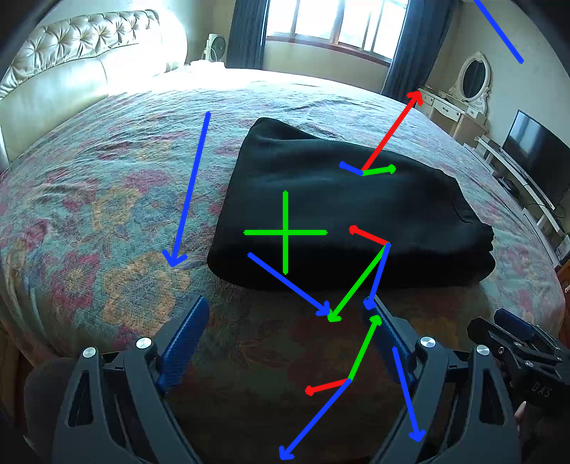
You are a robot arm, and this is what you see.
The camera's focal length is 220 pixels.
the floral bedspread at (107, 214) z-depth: 18.6cm
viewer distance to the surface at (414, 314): 16.0cm
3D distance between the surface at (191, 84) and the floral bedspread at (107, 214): 83.6cm
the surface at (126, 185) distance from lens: 22.1cm
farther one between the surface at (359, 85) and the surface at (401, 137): the surface at (359, 85)
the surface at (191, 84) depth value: 69.9cm
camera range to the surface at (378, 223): 17.3cm
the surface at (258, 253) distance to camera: 14.4cm
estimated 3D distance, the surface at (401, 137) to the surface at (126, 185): 66.4cm
